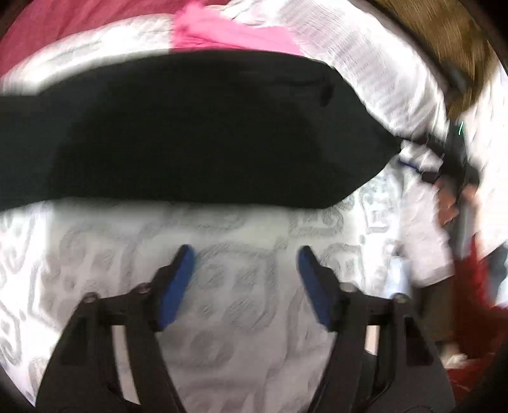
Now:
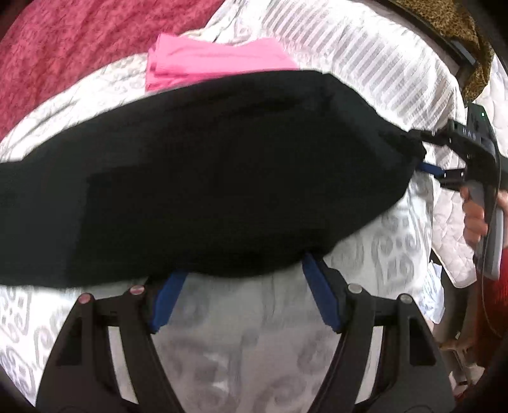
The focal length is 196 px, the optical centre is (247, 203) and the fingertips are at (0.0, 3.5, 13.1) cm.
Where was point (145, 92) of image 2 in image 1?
[174, 47]
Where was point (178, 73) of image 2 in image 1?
[208, 38]
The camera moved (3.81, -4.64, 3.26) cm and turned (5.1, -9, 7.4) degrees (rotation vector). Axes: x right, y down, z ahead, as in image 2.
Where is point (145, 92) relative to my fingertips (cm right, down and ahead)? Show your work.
Match in image 1: (174, 47)
Lens distortion: too large to triangulate
Estimated depth ≈ 20.5 cm
Right of the camera ≈ -13.6 cm
Down from the camera ≈ -14.7 cm
From the fingertips = (right, down, depth) - fingertips = (-13.6, -14.7, 20.5) - (0.0, 3.5, 13.1) = (-13.6, -18.2, 7.4) cm
Between the fingers? no
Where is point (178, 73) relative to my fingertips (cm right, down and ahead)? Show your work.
Match in image 1: (208, 38)
Lens distortion: too large to triangulate
Estimated depth ≈ 21.7 cm
Right of the camera ≈ -9.5 cm
Down from the camera ≈ -18.0 cm
From the fingertips = (right, down, depth) - fingertips = (-9.5, -18.0, 21.7) - (0.0, 3.5, 13.1) = (-9.5, -21.5, 8.6) cm
Between the fingers? no
